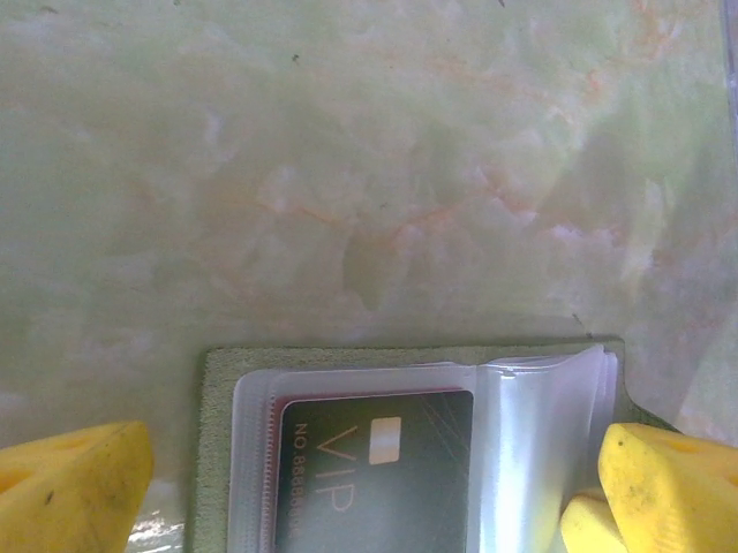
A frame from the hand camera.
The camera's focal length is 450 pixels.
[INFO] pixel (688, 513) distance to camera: 7 centimeters
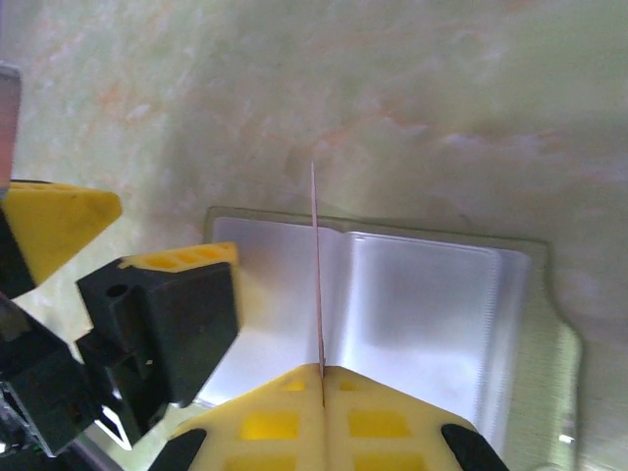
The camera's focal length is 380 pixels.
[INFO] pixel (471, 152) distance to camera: 15 centimeters
